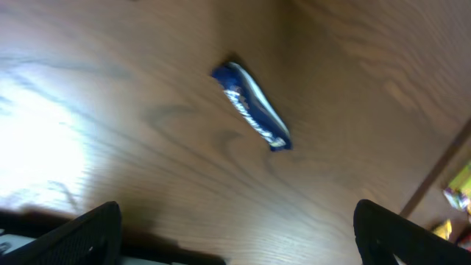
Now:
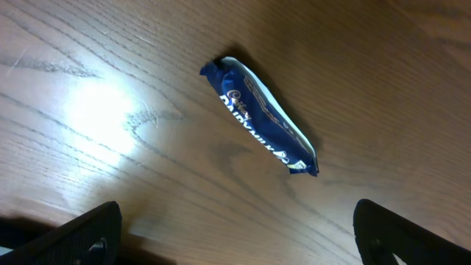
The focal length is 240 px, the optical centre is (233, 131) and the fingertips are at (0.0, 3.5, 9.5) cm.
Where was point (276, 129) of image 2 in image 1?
[264, 116]
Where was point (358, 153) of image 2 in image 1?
[314, 135]
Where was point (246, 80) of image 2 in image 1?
[244, 80]
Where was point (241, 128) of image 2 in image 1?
[237, 118]
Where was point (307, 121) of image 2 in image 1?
[281, 112]
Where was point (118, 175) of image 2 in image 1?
[134, 162]
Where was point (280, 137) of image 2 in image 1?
[267, 122]
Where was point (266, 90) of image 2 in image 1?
[257, 88]
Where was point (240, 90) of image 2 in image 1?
[242, 87]
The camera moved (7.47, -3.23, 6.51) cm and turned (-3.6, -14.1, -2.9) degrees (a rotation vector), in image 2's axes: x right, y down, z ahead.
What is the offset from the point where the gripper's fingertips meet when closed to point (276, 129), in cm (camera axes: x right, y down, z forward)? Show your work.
Same point in image 1: (264, 116)
Lens distortion: small
Without the rotation = (264, 116) rotated by (3.6, 14.1, 2.9) degrees = (329, 102)
Parallax in x = 329 - 276 = 53 px
Pixels from centre = 329 - 233 = 96 px
Depth = (focal length · move right - pixels from centre · move ahead) / parallax = (240 · 7.47 - 96 · 6.51) / 53 = (1792.8 - 624.96) / 53 = 1167.84 / 53 = 22.0 cm
Right of the camera = (x - centre x) · depth / focal length = (276 - 233) · 22.0 / 240 = 3.9 cm
Down from the camera = (y - centre y) · depth / focal length = (129 - 131) · 22.0 / 240 = -0.2 cm
Offset = (right, down, depth) - fingertips = (3.9, -0.2, 22.0) - (0.0, 3.5, 9.5) = (3.9, -3.7, 12.5) cm
Between the fingers? no
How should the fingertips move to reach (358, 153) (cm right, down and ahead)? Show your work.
Same point in image 1: (314, 135)
Lens distortion: small
Without the rotation = (314, 135) rotated by (3.6, 14.1, 2.9) degrees = (387, 126)
Parallax in x = 387 - 358 = 29 px
Pixels from centre = 387 - 233 = 154 px
Depth = (focal length · move right - pixels from centre · move ahead) / parallax = (240 · 7.47 - 154 · 6.51) / 29 = (1792.8 - 1002.54) / 29 = 790.26 / 29 = 27.3 cm
Right of the camera = (x - centre x) · depth / focal length = (358 - 233) · 27.3 / 240 = 14.2 cm
Down from the camera = (y - centre y) · depth / focal length = (153 - 131) · 27.3 / 240 = 2.5 cm
Offset = (right, down, depth) - fingertips = (14.2, 2.5, 27.3) - (0.0, 3.5, 9.5) = (14.2, -1.0, 17.8) cm
Between the fingers? no
